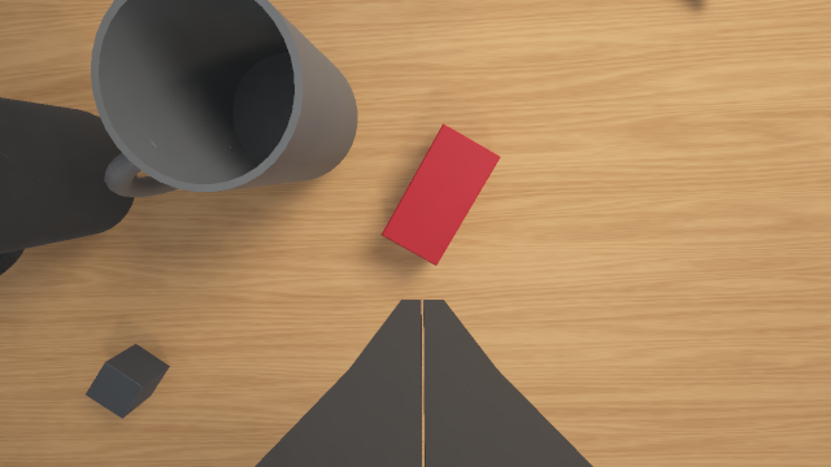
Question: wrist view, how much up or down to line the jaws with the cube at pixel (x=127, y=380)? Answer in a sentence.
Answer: You need 11.9 cm down.

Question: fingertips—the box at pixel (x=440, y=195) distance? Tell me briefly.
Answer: Around 10.5 cm, I'd say.

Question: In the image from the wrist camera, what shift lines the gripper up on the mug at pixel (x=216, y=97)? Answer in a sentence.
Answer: Translate 11.5 cm left and 4.0 cm up.

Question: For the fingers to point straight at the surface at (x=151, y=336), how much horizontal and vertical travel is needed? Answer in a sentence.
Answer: Translate 18.4 cm left and 11.3 cm down.

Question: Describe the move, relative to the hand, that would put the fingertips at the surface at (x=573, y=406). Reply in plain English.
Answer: 10.2 cm right, 14.9 cm down and 8.0 cm forward, relative to the hand.

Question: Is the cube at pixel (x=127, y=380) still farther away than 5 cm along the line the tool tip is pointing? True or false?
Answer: True

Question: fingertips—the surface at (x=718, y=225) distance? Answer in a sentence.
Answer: It's 22.0 cm.

